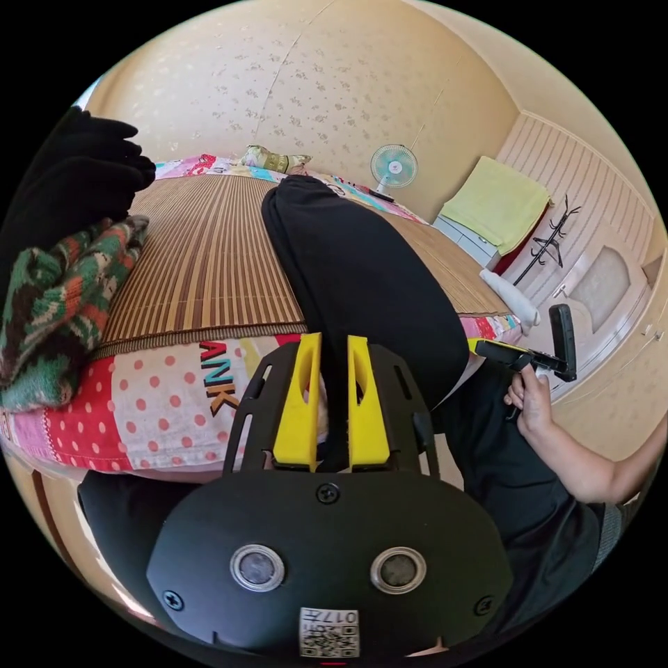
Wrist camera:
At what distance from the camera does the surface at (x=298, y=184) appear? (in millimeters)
800 millimeters
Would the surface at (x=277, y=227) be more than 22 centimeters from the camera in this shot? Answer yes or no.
Yes
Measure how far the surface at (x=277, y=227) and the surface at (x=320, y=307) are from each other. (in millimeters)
337 millimeters
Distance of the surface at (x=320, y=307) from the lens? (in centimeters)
30 centimeters
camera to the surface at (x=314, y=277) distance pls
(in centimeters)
34 centimeters
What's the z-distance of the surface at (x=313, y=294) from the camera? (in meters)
0.32 meters
